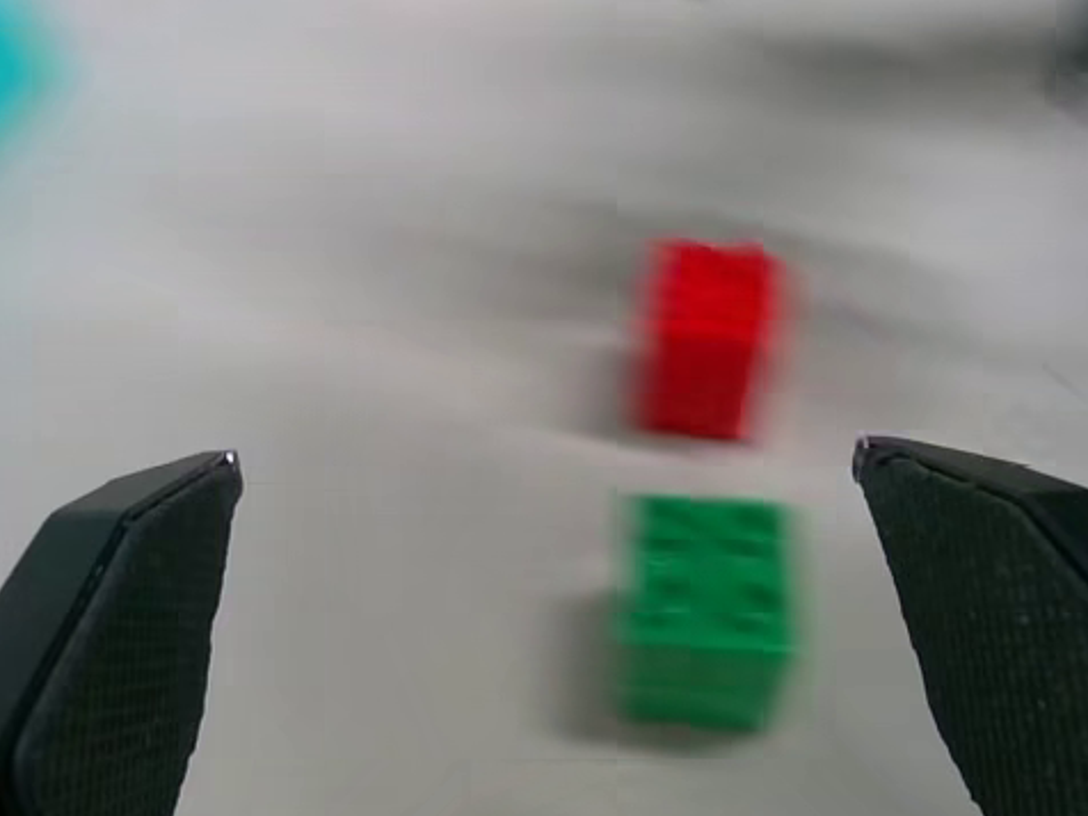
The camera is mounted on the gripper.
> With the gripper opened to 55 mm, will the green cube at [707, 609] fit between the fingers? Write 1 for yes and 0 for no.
1
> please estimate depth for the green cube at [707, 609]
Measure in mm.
That's 154 mm.
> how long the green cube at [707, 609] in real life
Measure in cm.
About 4 cm, I think.
